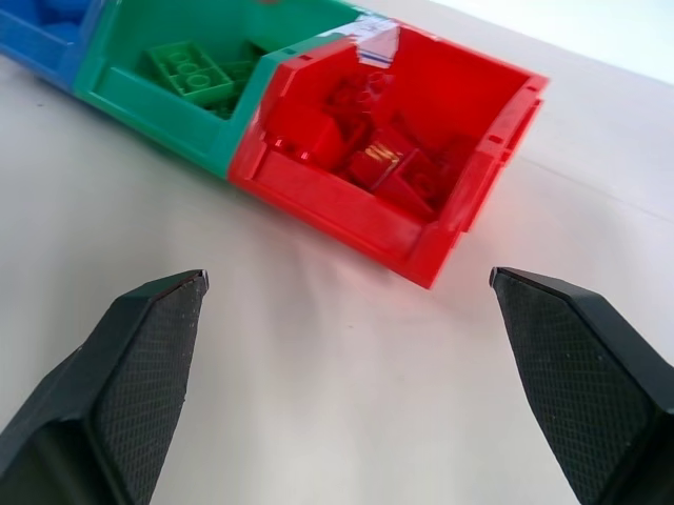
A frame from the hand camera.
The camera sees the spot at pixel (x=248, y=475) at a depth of 13.8cm.
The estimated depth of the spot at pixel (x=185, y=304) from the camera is 8.7cm.
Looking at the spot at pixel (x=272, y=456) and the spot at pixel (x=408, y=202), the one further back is the spot at pixel (x=408, y=202).
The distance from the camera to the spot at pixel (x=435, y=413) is 16.2cm.
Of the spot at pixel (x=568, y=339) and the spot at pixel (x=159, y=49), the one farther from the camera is the spot at pixel (x=159, y=49).
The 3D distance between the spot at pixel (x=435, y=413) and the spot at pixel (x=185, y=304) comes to 11.6cm.
